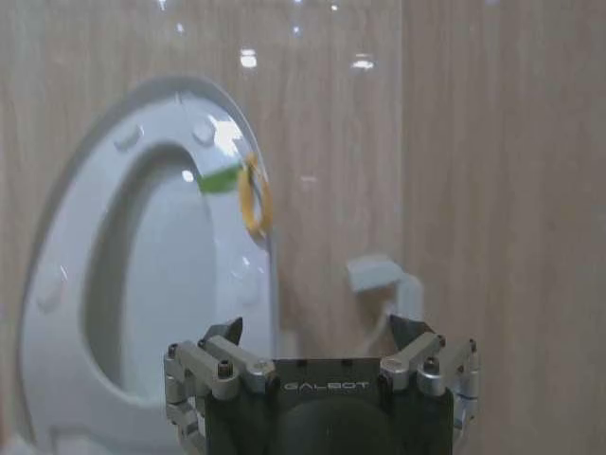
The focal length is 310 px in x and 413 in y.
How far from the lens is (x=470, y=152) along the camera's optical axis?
1.625ft

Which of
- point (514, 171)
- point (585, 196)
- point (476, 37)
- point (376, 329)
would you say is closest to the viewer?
point (585, 196)

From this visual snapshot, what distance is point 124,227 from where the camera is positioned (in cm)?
51.6

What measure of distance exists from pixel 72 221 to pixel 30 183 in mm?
432

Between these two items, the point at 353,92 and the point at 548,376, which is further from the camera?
the point at 353,92

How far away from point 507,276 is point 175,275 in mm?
502

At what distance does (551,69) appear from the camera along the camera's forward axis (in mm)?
334

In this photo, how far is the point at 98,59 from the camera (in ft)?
2.526

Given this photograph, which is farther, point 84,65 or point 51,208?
point 84,65

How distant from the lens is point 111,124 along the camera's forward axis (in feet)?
1.766

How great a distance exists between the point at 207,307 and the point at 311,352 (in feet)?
1.180

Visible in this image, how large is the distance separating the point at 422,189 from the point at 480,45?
25.4 cm

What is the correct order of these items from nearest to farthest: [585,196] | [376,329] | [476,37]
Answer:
[585,196] < [476,37] < [376,329]

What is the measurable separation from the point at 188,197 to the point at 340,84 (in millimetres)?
461

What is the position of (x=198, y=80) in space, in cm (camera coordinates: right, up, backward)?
(-20.2, 21.2, -55.4)

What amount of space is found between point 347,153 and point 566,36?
0.502 m

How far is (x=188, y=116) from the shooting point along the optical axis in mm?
526

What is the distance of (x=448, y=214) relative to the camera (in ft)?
1.845

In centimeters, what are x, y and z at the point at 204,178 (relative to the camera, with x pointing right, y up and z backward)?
(-16.4, 6.6, -48.2)

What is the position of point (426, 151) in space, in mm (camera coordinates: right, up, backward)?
(256, 135, -659)

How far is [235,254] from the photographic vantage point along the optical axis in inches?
17.46

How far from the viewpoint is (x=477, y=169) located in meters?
0.473

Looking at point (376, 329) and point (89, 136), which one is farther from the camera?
point (376, 329)
